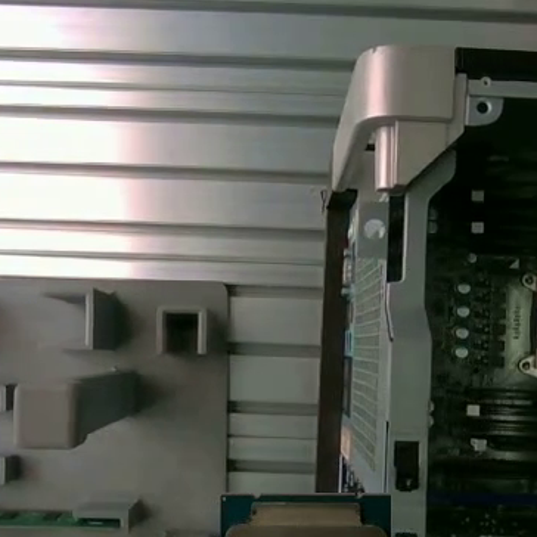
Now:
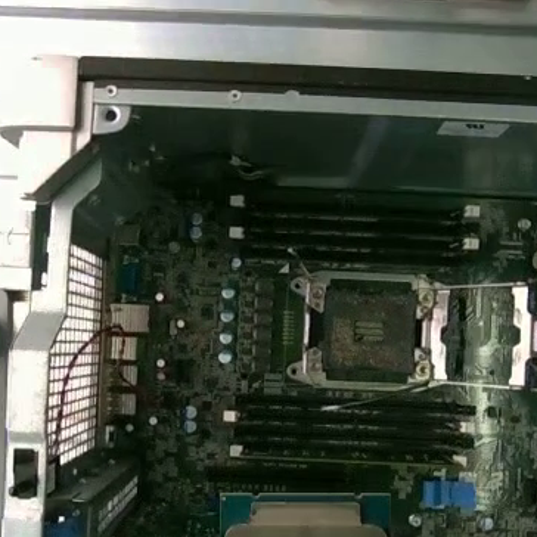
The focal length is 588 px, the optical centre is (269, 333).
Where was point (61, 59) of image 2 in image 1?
[438, 50]
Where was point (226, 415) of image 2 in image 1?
[469, 409]
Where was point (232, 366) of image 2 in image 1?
[464, 361]
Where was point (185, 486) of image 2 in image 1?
hidden
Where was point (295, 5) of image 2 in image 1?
[509, 2]
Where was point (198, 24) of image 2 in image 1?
[412, 20]
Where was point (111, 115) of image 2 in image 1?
[482, 107]
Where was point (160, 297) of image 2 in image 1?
hidden
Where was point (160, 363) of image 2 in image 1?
hidden
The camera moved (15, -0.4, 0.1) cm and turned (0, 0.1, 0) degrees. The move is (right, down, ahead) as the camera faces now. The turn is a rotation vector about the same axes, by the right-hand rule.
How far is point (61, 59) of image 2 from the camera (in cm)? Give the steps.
Match in image 1: (438, 50)
Lens distortion: small
Corrected for the turn = (438, 50) rotated by (0, -0.1, 0) degrees = (437, 50)
Disparity in x = 437 - 61 = 376 px
Pixels from centre = 437 - 269 = 168 px
Depth = (focal length * move right - pixels from centre * move ahead) / disparity = (588 * 15 - 168 * 0.1) / 376 = (8820 - 16.8) / 376 = 8803.2 / 376 = 23.4 cm
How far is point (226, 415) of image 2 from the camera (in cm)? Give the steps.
Match in image 1: (469, 409)
Lens distortion: small
Corrected for the turn = (469, 409) rotated by (0, -0.1, 0) degrees = (468, 409)
Disparity in x = 468 - 226 = 242 px
Pixels from centre = 468 - 269 = 199 px
Depth = (focal length * move right - pixels from centre * move ahead) / disparity = (588 * 15 - 199 * 0.1) / 242 = (8820 - 19.9) / 242 = 8800.1 / 242 = 36.4 cm
